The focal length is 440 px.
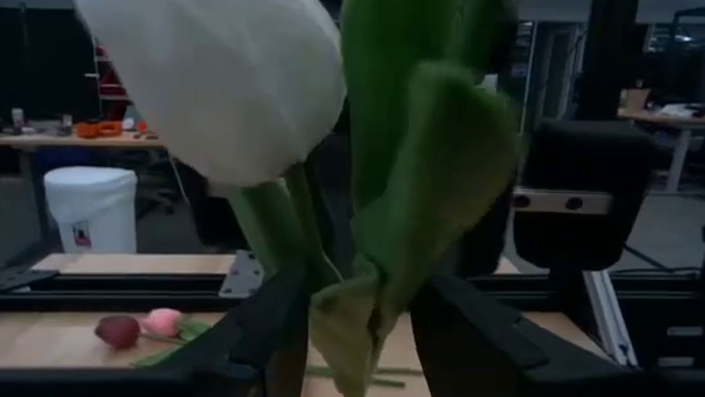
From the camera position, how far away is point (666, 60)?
4606mm

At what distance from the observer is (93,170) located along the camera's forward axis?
7.211 feet

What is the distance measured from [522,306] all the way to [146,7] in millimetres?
585

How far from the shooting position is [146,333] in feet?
1.557

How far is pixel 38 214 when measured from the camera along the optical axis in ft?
8.762

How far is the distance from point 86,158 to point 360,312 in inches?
110.40

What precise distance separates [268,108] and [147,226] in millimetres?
3278

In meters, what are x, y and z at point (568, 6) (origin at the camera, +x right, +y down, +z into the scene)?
(2.006, -1.791, 4.228)

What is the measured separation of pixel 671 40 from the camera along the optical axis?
4568mm

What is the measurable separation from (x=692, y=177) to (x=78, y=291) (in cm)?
529.9

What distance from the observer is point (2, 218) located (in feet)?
9.678

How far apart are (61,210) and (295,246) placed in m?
2.443

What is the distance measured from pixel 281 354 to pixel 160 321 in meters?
0.461

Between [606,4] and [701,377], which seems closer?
[701,377]

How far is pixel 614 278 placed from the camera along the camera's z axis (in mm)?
629

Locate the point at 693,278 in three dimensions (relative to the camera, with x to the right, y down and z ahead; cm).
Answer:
(47.3, 11.1, 63.4)

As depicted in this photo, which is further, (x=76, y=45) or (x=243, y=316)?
(x=76, y=45)

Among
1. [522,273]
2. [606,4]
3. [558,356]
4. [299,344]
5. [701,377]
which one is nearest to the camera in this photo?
[701,377]

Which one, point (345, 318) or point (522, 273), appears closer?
point (345, 318)

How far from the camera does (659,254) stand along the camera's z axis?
2.935 m

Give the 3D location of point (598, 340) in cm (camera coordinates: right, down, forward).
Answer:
(28.0, 16.2, 51.3)

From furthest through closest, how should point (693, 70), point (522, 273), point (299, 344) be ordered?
point (693, 70), point (522, 273), point (299, 344)

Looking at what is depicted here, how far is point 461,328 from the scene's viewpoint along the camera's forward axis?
77 mm
